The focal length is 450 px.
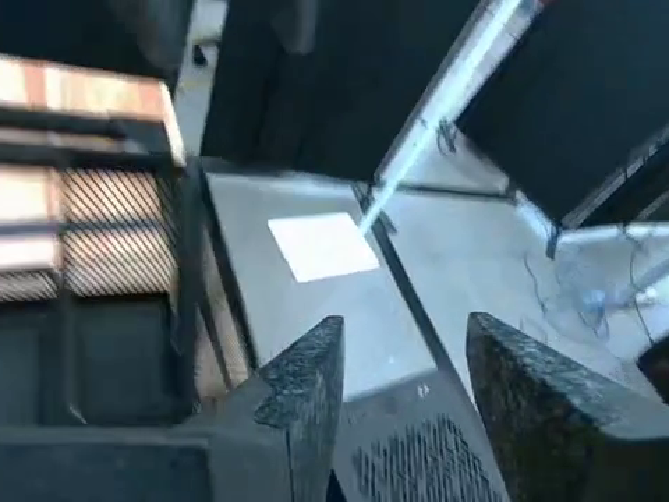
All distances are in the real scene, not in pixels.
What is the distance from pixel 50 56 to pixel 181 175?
927 millimetres

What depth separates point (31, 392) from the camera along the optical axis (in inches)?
7.92

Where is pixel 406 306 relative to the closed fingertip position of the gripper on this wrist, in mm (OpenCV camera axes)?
(238, 175, 1470)

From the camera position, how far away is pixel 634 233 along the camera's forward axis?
2.847 m

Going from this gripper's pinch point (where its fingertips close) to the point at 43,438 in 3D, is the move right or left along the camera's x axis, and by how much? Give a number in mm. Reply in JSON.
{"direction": "left", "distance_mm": 40}

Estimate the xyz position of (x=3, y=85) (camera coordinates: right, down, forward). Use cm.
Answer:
(-36.7, -18.4, 52.0)

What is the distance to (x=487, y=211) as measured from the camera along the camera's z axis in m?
2.257

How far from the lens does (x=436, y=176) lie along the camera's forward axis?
7.518 feet

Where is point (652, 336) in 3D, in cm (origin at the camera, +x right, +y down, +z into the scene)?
(155.9, 41.9, 209.0)

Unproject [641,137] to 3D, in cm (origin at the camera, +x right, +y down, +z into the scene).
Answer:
(143.0, -52.9, 199.5)

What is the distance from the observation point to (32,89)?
1.753 ft

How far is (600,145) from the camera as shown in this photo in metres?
2.131

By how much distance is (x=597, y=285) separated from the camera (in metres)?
2.214

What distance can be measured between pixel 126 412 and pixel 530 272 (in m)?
2.095

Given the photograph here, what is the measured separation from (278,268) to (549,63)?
5.937 feet

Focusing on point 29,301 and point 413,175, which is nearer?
point 29,301

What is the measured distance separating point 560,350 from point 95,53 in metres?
1.864

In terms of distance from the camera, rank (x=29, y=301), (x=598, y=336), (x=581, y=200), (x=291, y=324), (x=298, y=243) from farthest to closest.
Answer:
(x=581, y=200) > (x=598, y=336) > (x=298, y=243) > (x=291, y=324) > (x=29, y=301)

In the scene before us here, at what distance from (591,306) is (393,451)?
1.874m

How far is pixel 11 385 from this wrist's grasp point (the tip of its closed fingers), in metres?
0.184

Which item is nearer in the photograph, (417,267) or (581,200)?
(417,267)

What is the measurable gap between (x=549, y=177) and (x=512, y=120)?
38.5 cm

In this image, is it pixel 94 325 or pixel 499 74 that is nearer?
pixel 94 325

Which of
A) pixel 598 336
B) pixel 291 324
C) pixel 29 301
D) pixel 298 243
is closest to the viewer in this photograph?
pixel 29 301

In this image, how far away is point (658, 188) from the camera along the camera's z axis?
7.931 ft

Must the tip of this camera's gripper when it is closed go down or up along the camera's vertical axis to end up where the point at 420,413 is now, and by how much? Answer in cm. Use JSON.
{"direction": "down", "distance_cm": 21.3}

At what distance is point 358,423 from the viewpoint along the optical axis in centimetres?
58.9
